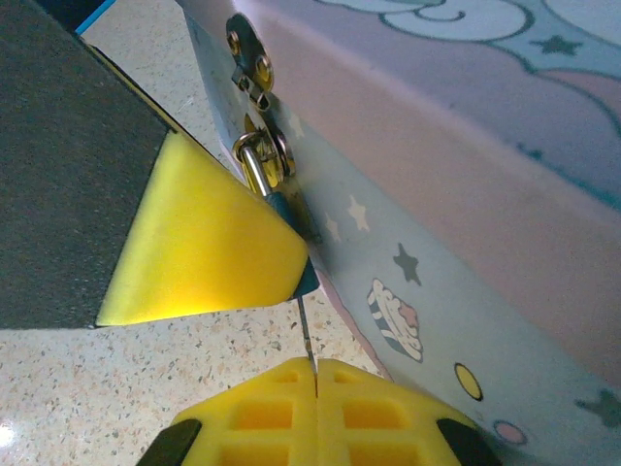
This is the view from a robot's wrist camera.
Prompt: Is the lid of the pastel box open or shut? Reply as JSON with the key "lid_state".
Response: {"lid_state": "shut"}

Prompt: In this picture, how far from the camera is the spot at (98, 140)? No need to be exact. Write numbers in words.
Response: six centimetres

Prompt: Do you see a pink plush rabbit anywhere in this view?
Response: No, there is no pink plush rabbit in view.

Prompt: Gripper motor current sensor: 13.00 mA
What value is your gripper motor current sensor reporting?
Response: The gripper motor current sensor reads 13.00 mA.

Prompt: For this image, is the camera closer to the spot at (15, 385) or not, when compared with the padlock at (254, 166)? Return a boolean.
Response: false

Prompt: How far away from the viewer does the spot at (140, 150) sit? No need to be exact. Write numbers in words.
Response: six centimetres

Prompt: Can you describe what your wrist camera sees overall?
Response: A pastel box decorated with stars and other cartoon drawings fills the right side of the view, with a metal latch and a padlock on its front. A dark object with a bright yellow end is close to the lock on the left, and yellow gripper fingers show at the bottom. Beneath it all is a pale speckled surface.

